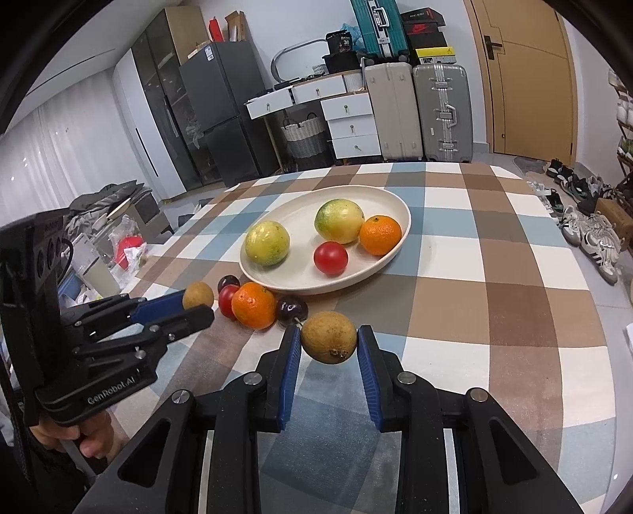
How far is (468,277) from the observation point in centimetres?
19.5

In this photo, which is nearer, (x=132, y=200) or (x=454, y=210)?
(x=454, y=210)

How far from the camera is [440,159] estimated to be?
55.17 inches

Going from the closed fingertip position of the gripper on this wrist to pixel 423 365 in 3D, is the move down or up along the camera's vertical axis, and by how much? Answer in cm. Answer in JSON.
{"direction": "down", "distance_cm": 2.8}

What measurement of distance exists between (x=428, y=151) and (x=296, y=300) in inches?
64.71

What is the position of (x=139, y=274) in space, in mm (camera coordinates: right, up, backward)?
(-395, -1, -395)

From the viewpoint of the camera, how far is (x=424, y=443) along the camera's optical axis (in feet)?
0.15

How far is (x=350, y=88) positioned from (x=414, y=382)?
69.12 inches

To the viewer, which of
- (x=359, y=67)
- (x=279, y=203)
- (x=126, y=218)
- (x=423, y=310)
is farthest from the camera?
(x=359, y=67)

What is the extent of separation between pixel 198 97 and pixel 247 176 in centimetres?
97.0

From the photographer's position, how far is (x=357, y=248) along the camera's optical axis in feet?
0.85

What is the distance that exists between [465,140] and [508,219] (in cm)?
144.4

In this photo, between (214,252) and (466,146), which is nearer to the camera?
(214,252)

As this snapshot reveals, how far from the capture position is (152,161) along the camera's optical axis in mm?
2392

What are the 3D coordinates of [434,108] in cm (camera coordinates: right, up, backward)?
(66.9, 104.3, -116.4)

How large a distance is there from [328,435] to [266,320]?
0.11 metres

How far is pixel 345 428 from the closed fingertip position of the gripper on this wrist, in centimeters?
6.5

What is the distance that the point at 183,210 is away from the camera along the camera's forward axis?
224.5 centimetres

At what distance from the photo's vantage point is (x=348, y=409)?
144 mm

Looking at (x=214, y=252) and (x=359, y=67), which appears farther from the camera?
(x=359, y=67)

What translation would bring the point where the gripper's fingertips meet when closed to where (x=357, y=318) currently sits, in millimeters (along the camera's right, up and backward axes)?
(23, 0, -68)

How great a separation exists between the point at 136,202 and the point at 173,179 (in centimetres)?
157.8

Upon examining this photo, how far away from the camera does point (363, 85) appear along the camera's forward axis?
125.5 centimetres

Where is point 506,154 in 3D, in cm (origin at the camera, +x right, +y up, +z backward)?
(153.6, 102.2, -147.5)

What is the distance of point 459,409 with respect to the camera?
0.06 metres

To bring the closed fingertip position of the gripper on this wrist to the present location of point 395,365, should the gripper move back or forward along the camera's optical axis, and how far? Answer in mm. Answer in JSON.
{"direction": "back", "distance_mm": 42}

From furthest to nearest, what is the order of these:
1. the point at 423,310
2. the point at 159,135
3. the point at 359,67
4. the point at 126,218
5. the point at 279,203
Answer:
1. the point at 159,135
2. the point at 359,67
3. the point at 126,218
4. the point at 279,203
5. the point at 423,310
